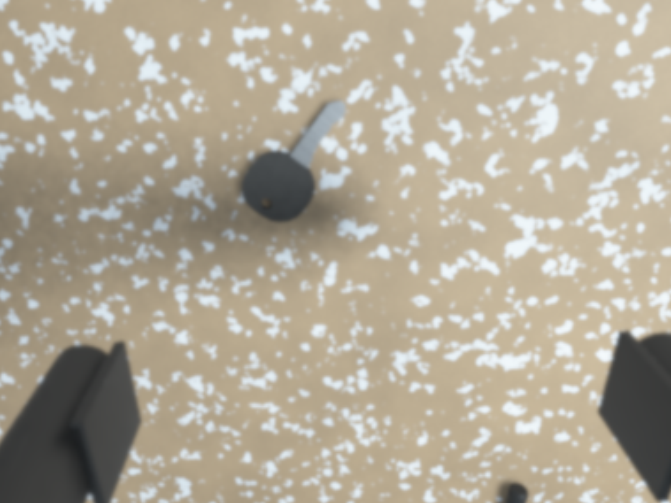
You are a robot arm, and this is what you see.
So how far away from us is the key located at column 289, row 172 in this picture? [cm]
17.8 centimetres or so.
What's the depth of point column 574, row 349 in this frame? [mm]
Depth: 216 millimetres.
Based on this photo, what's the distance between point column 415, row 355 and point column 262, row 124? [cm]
10.9 centimetres
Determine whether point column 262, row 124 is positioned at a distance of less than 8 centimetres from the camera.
nope
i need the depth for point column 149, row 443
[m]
Approximately 0.237 metres.
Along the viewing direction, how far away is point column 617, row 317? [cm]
It's about 20.9 centimetres away.
